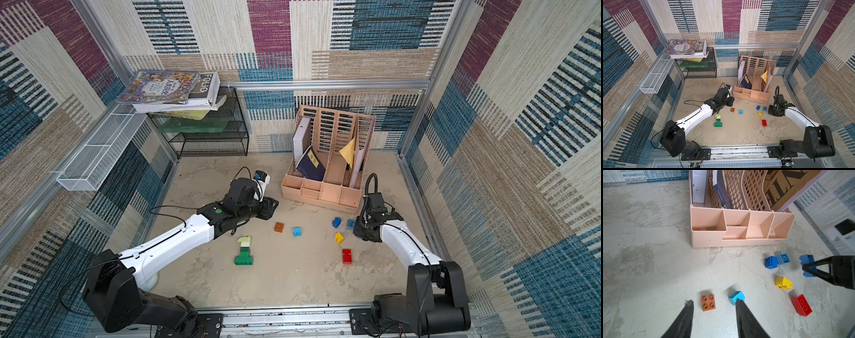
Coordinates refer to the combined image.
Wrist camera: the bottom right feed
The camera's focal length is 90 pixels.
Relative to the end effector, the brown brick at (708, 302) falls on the left.
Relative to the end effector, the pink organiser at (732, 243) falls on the right.
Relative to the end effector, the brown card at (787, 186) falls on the right.
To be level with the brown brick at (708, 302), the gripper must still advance 8.8 cm.
